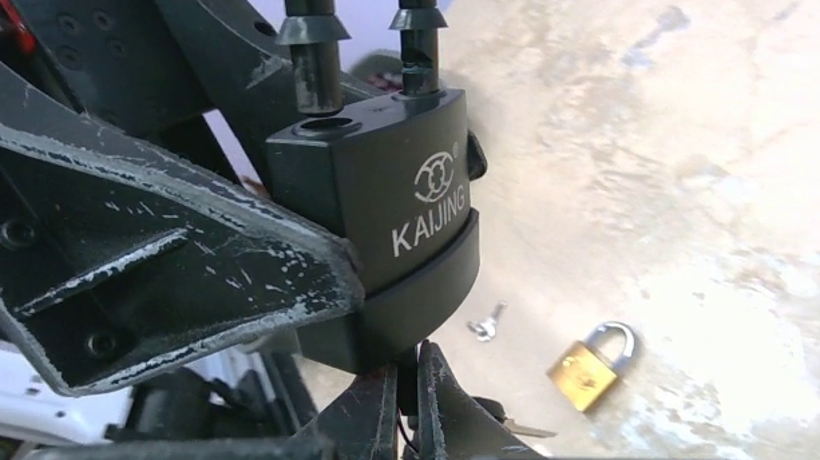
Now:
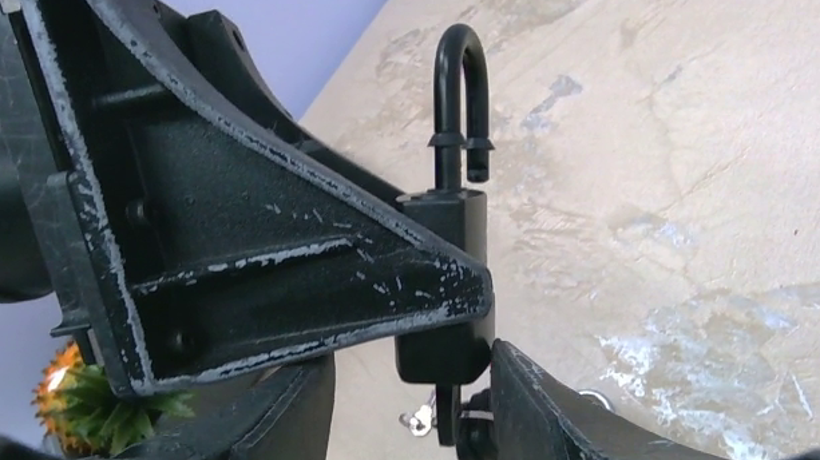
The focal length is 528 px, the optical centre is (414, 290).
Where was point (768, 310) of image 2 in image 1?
[795, 273]
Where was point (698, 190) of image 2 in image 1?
[770, 146]
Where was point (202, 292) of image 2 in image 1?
moved
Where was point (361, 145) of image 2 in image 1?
[475, 69]
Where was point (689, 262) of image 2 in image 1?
[739, 218]
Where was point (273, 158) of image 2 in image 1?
moved
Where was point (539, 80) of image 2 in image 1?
[649, 11]
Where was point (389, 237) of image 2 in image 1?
moved
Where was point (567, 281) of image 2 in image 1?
[627, 223]
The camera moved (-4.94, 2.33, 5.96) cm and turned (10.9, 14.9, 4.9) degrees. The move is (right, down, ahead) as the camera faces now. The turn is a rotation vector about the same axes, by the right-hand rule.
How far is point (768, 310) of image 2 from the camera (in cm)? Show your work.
Same point in image 1: (795, 273)
Lens distortion: small
Corrected for the turn = (795, 273) rotated by (-10.9, -14.9, -4.9) degrees = (619, 347)
Shift in x = 619 - 768 = -149 px
Pixels from centre = 619 - 414 = 205 px
Depth = (focal length * move right - pixels from centre * move ahead) / shift = (528 * (-4.94) - 205 * 5.96) / (-149) = (-2608.32 - 1221.8) / (-149) = -3830.12 / (-149) = 25.7 cm
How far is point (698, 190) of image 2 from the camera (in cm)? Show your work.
Same point in image 1: (770, 146)
Lens distortion: small
Corrected for the turn = (770, 146) rotated by (-10.9, -14.9, -4.9) degrees = (581, 241)
Shift in x = 581 - 698 = -117 px
Pixels from centre = 581 - 414 = 167 px
Depth = (focal length * move right - pixels from centre * move ahead) / shift = (528 * (-4.94) - 167 * 5.96) / (-117) = (-2608.32 - 995.32) / (-117) = -3603.64 / (-117) = 30.8 cm
